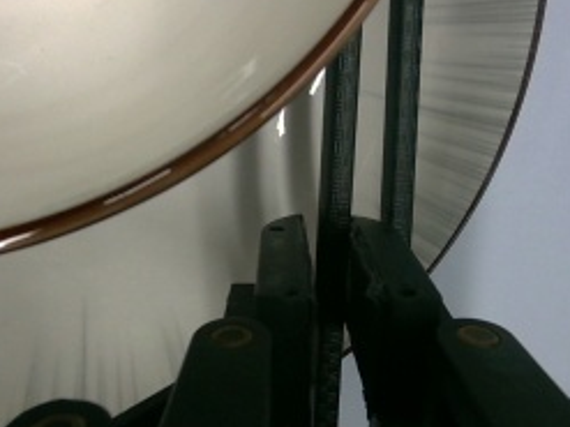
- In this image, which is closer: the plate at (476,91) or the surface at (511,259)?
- the plate at (476,91)
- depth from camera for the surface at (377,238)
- 8.7 centimeters
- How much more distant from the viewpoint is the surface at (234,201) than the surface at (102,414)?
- 6.3 centimeters
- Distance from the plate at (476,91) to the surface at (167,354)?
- 9.2 centimeters
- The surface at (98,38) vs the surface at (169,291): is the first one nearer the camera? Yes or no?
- yes
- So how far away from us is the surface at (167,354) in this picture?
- 11.7 centimeters
